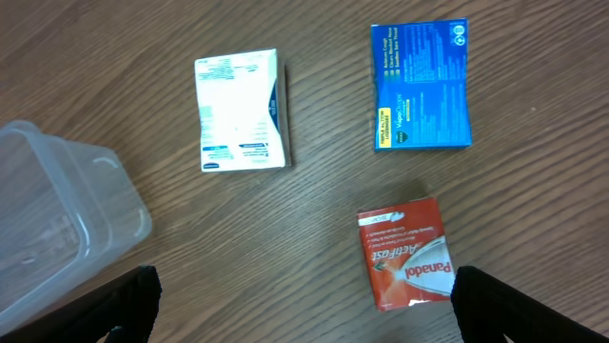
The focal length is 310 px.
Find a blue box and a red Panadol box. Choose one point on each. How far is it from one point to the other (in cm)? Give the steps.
Blue box: pixel (422, 84), depth ≈ 26.7 cm
Red Panadol box: pixel (409, 252), depth ≈ 26.6 cm
Offset across the image ≈ 14.7 cm
Depth offset = 26.7 - 26.6 = 0.1 cm
Total distance = √(offset across the image² + depth offset²) = √(14.7² + 0.1²) = 14.7 cm
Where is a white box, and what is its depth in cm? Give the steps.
Location: (240, 110)
Edges: (237, 53), (247, 170)
Span in pixels = √((247 - 237)² + (170 - 53)²) = 117 px
True span ≈ 10.9 cm
Distance = focal length × true span / span in pixels = 310 × 10.9 / 117 = 28.9 cm
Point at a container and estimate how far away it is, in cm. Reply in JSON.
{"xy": [57, 219], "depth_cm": 35.6}
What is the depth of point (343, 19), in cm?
31.3
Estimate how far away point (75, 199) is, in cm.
24.1
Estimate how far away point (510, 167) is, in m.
0.284
